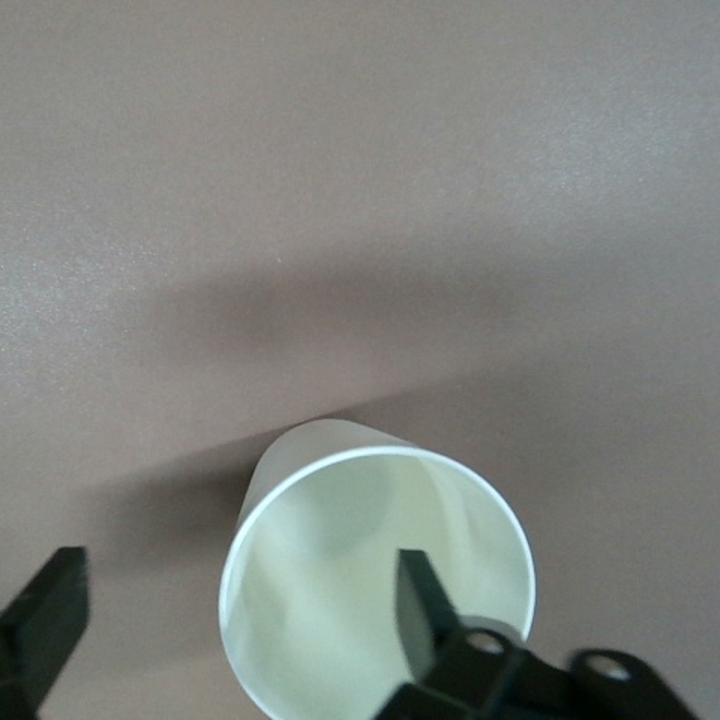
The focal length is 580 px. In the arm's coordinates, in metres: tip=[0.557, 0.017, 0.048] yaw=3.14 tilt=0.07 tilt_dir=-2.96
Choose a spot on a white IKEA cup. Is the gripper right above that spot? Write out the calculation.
White IKEA cup: pixel (341, 494)
Going straight down, the gripper lands at: (241, 586)
Gap right in the picture ~ 0.038 m
Gap up in the picture ~ 0.009 m
Picture right, in the arm's axes = (cos(yaw), sin(yaw)) = (cos(3.14), sin(3.14)) = (-1.000, 0.002)
Picture up, in the arm's axes = (-sin(yaw), cos(yaw)) = (-0.002, -1.000)
Move = gap right * picture right + gap up * picture up = 0.038 * (-1.000, 0.002) + 0.009 * (-0.002, -1.000) = (-0.038, -0.009) m
New position = tip + move = (0.557, 0.017) + (-0.038, -0.009) = (0.519, 0.008) m
Length of the move = sqrt((-0.038)**2 + (-0.009)**2) = 0.039 m
Lined up (within 0.02 m)? 0.039 >= 0.02, so no
